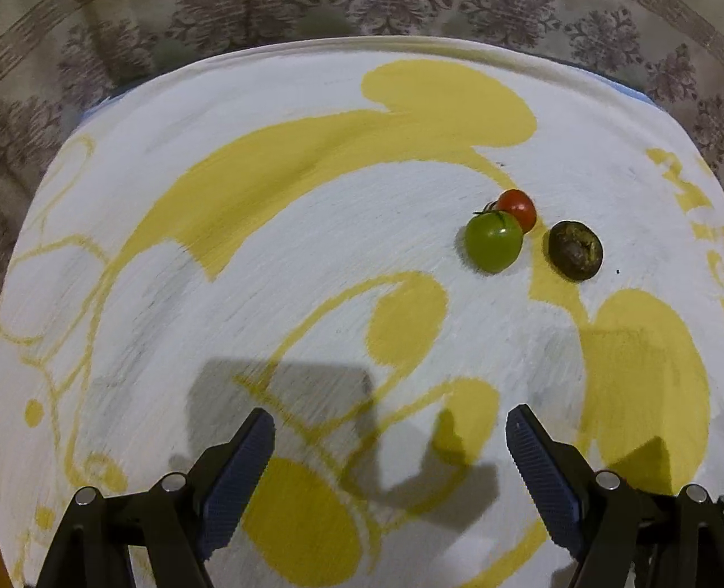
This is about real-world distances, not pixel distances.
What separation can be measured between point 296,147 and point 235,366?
14.9cm

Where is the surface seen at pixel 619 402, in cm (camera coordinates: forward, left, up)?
(16.2, -15.9, -6.5)

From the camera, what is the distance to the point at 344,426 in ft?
0.52

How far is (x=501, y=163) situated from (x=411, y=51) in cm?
17.5

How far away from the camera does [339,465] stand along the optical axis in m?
0.15

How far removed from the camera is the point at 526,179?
221mm

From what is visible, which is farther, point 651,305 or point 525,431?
point 651,305

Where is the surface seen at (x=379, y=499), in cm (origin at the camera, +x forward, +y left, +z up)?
(14.5, -0.7, -9.9)

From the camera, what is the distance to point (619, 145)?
242 mm

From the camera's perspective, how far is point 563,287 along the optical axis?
0.19m

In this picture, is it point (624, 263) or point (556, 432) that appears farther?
point (624, 263)

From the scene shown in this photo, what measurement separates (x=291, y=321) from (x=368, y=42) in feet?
0.95

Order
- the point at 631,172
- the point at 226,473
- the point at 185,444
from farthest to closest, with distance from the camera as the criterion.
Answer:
the point at 631,172, the point at 185,444, the point at 226,473

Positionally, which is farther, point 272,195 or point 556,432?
point 272,195

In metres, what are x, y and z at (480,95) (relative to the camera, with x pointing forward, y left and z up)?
(0.262, -0.102, 0.182)

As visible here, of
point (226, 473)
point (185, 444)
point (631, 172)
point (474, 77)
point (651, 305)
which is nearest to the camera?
point (226, 473)

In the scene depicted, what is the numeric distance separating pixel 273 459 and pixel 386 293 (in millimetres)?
105

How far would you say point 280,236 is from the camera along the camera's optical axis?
195mm

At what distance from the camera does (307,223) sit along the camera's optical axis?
0.655 feet

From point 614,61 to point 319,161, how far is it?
488mm

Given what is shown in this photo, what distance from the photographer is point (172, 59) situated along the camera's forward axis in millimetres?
307

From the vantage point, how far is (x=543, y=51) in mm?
340

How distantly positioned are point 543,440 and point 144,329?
0.20m
